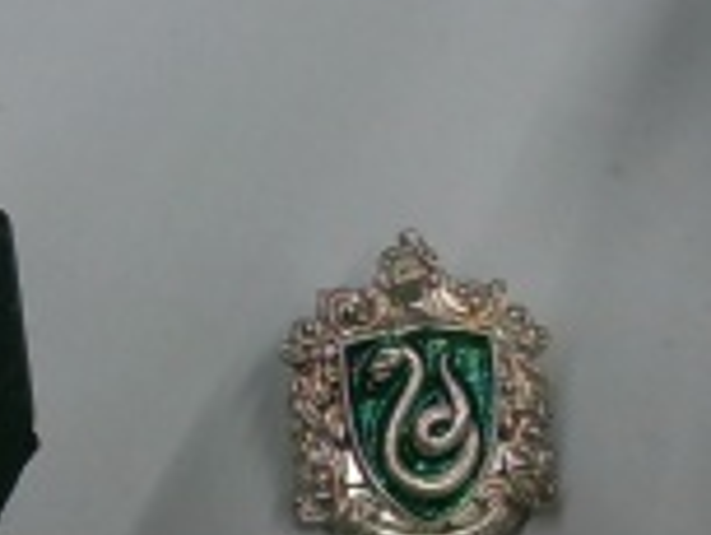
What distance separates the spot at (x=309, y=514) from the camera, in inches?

Roughly 4.8 in.

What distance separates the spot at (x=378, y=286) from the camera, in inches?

Roughly 5.0 in.

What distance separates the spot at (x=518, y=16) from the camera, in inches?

Roughly 6.9 in.

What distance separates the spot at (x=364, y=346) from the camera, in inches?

Roughly 4.9 in.

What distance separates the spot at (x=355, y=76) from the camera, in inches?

Roughly 6.5 in.

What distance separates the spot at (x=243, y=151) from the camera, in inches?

Roughly 6.1 in.

